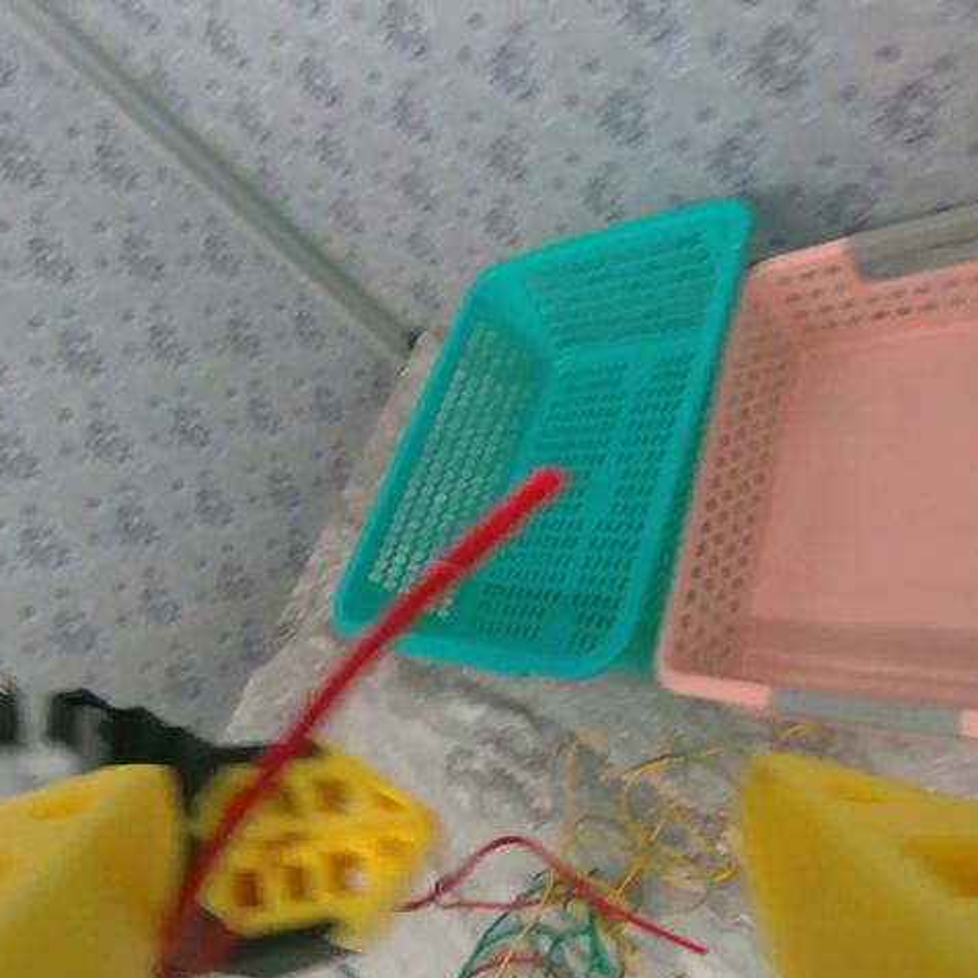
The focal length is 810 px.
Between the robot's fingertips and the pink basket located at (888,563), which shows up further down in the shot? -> The robot's fingertips are further down in the shot.
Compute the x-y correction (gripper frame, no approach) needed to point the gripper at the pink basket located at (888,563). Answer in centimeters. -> The gripper should go 25 centimeters to the right and 16 centimeters down.
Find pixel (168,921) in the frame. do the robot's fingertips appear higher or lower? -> The robot's fingertips are higher in the frame.
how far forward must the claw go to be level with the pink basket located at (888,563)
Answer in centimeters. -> About 33 centimeters along the axis.
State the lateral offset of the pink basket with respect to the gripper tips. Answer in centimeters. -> Something like 25 centimeters to the right.
